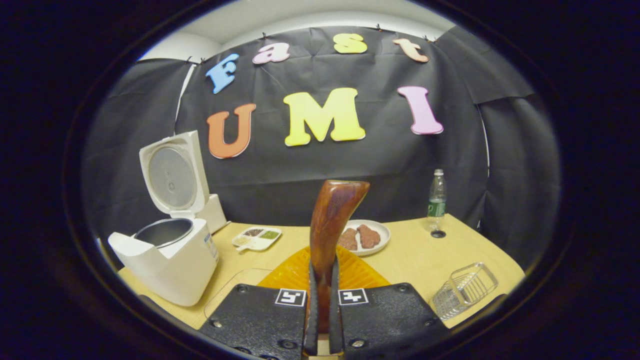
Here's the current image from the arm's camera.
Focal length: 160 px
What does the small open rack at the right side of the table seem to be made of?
It seems to be made of metal wire.
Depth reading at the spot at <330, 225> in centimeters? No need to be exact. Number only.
9
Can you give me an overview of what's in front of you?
I see a light wooden table in front of a black cloth backdrop with colorful letters spelling "Fast UMI". On the table are an open white rice cooker on the left, a small divided dish, a plate with reddish-brown food, a clear bottle with a green label and a wire basket on the right. My gripper is in the foreground, with a reddish-brown wooden-looking object upright between its jaws.
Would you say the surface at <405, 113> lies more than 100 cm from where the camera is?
no
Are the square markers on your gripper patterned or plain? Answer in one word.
Patterned
